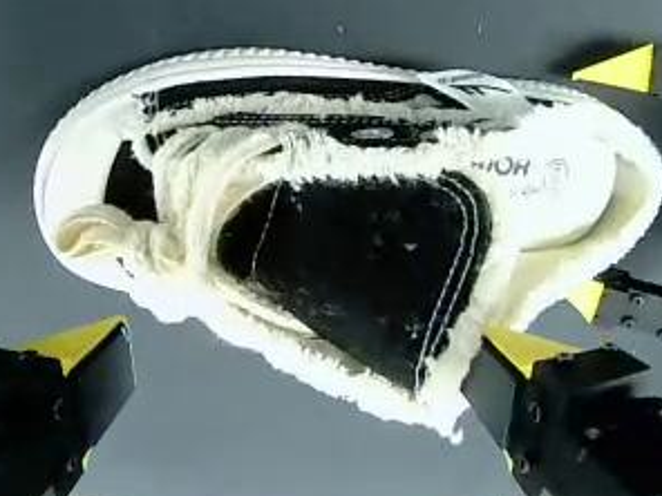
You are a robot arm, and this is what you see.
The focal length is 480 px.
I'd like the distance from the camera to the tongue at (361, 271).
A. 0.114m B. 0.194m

A

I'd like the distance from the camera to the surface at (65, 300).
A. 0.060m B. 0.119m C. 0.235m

C

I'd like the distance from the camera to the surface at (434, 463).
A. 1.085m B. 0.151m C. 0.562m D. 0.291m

D

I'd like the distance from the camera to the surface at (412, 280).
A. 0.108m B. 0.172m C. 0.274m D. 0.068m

A

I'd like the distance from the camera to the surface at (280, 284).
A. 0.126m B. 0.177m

A

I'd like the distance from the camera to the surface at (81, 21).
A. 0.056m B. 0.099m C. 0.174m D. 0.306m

C

